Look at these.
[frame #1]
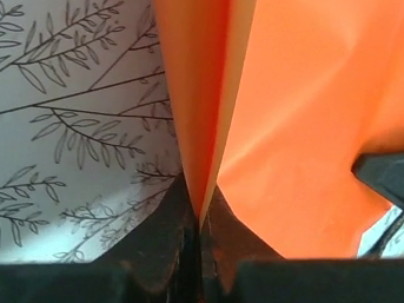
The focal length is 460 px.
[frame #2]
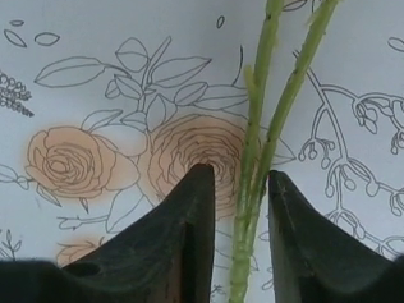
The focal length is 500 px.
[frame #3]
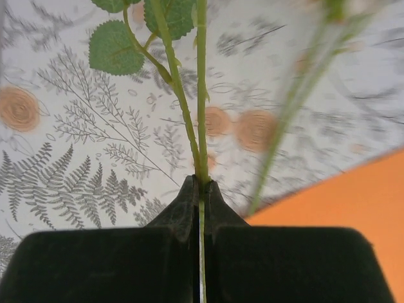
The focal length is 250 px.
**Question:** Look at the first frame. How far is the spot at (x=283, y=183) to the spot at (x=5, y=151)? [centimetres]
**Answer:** 12.5 cm

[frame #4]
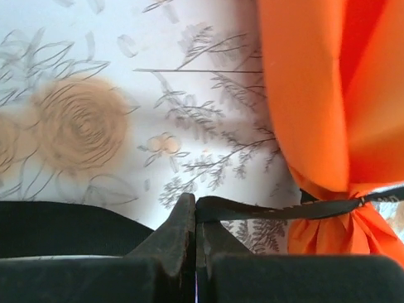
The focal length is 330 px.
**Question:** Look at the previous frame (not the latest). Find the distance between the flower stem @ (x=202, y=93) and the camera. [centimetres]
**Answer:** 21.7 cm

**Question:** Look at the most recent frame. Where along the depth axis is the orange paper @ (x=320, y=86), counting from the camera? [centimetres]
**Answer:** 14.4 cm

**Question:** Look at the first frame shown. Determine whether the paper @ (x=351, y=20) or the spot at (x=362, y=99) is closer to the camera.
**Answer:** the paper @ (x=351, y=20)

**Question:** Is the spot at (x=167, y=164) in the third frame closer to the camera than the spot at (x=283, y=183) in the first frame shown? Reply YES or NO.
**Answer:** NO

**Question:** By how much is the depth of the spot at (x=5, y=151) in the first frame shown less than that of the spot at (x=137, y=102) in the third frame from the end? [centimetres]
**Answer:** 3.6 cm

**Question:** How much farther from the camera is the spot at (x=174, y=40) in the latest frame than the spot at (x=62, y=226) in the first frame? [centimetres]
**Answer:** 3.5 cm

